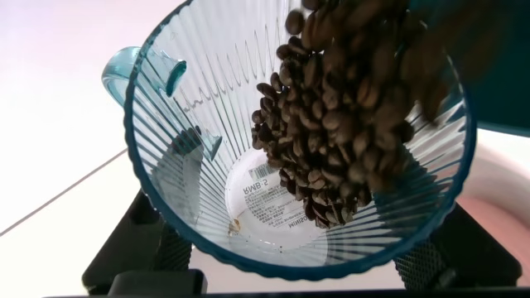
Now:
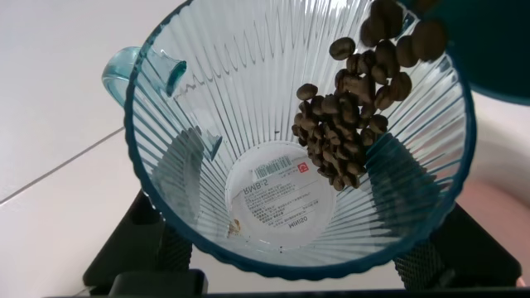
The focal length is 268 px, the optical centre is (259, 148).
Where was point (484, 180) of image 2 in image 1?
[475, 195]
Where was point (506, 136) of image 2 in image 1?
[489, 151]
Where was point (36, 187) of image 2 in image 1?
[22, 227]
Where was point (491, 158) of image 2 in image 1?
[479, 173]
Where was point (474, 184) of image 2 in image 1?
[466, 199]
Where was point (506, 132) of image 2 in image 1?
[489, 148]
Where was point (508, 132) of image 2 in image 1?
[491, 148]
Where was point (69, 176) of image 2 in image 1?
[56, 214]
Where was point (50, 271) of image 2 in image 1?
out of view
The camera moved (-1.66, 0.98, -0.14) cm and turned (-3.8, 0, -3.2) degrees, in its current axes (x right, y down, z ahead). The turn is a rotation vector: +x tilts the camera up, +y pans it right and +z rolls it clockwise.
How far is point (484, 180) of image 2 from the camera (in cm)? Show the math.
Same point in image 1: (475, 195)
Lens distortion: small
Corrected for the turn = (475, 195) rotated by (3.8, 0, 3.2) degrees = (470, 189)
Parallax in x = 470 − 484 = -14 px
Pixels from centre = 470 − 259 = 211 px
Depth = (focal length × move right − pixels from centre × move ahead) ÷ parallax = (268 × (-1.66) − 211 × (-0.14)) ÷ (-14) = (-444.88 − (-29.54)) ÷ (-14) = -415.34 ÷ (-14) = 29.7 cm
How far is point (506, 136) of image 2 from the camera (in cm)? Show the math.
Same point in image 1: (489, 151)
Lens distortion: small
Corrected for the turn = (489, 151) rotated by (3.8, 0, 3.2) degrees = (489, 146)
Parallax in x = 489 − 506 = -17 px
Pixels from centre = 489 − 259 = 230 px
Depth = (focal length × move right − pixels from centre × move ahead) ÷ parallax = (268 × (-1.66) − 230 × (-0.14)) ÷ (-17) = (-444.88 − (-32.2)) ÷ (-17) = -412.68 ÷ (-17) = 24.3 cm
